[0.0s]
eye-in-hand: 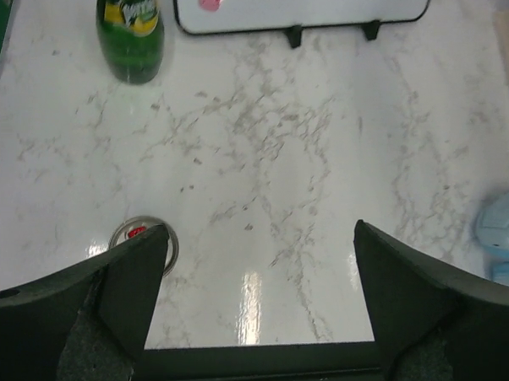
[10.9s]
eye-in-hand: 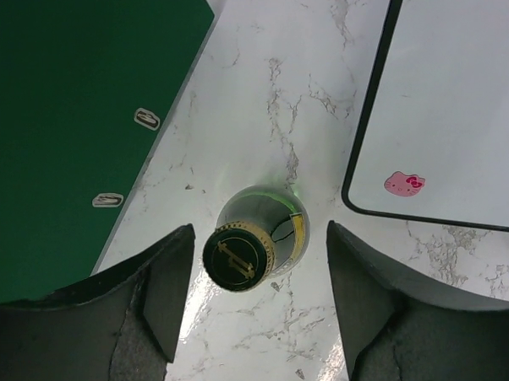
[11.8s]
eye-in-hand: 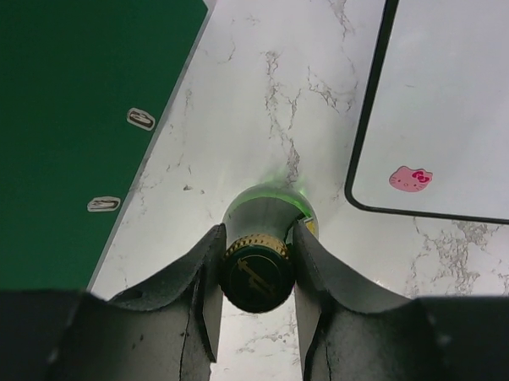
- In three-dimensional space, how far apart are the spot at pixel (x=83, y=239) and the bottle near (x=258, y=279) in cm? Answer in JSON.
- {"result_cm": 24.8}
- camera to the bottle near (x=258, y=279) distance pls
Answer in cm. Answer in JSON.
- {"result_cm": 8.5}
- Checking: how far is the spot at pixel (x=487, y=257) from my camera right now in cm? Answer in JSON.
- {"result_cm": 27.7}
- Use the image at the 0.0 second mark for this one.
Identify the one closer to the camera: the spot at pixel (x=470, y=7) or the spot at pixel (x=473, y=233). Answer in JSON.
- {"result": "spot at pixel (x=473, y=233)"}
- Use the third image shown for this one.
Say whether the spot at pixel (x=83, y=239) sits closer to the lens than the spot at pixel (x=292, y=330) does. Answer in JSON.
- {"result": false}
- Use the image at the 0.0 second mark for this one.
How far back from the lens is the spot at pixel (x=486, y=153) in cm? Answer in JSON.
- {"result_cm": 56.8}
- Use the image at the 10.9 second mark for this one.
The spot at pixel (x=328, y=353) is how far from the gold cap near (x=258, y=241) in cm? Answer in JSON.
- {"result_cm": 23.0}
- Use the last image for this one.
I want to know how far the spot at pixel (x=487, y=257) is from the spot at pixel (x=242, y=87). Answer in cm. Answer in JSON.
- {"result_cm": 26.3}
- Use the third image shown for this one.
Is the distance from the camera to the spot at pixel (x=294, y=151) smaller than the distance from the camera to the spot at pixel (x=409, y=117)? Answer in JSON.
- {"result": false}
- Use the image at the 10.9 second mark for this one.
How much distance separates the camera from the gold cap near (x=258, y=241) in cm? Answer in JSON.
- {"result_cm": 12.9}
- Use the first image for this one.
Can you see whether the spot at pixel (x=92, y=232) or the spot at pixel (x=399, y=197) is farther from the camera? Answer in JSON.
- {"result": "spot at pixel (x=399, y=197)"}
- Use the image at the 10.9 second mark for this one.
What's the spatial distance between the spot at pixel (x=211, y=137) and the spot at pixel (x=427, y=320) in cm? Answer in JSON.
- {"result_cm": 28.7}
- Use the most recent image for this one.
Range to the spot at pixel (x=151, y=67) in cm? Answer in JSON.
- {"result_cm": 26.7}
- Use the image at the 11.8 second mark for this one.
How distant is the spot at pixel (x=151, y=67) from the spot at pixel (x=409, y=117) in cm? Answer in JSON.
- {"result_cm": 19.8}
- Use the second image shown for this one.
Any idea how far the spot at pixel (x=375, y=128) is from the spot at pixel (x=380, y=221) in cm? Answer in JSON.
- {"result_cm": 11.5}
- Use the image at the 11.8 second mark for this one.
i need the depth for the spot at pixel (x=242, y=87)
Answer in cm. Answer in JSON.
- {"result_cm": 30.8}
